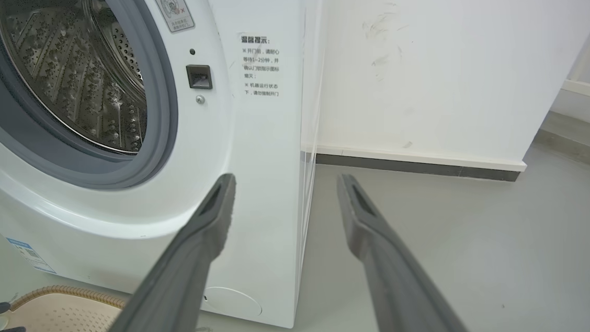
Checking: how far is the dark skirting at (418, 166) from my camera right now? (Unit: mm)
895 mm
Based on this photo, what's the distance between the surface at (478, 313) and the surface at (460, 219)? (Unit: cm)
28.0 cm
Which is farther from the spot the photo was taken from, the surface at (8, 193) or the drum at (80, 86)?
the drum at (80, 86)
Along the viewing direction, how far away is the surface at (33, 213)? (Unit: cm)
39.0 cm
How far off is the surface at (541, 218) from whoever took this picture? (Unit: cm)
74.1 cm
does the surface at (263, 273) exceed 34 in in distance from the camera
nope
